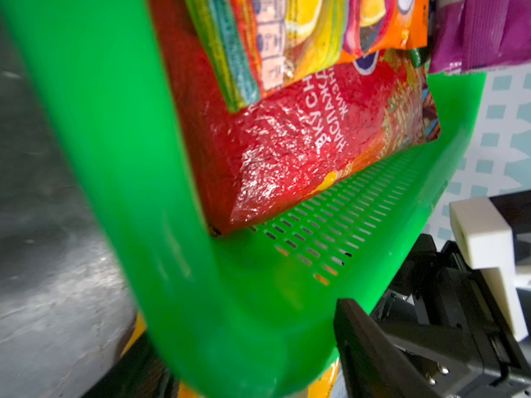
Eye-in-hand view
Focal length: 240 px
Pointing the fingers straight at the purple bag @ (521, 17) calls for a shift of 14.5 cm to the right and 10.3 cm up.
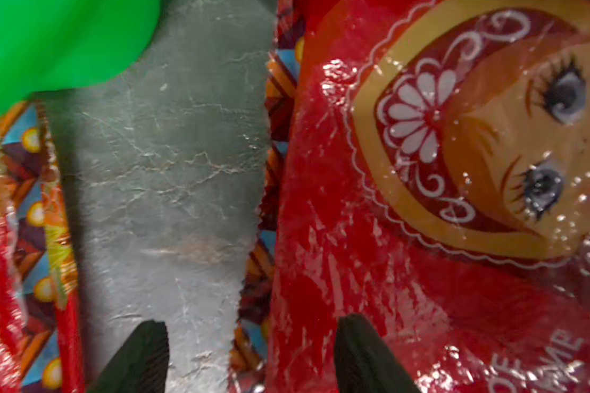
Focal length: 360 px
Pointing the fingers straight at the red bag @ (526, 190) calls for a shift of 7.1 cm to the right and 3.7 cm up.
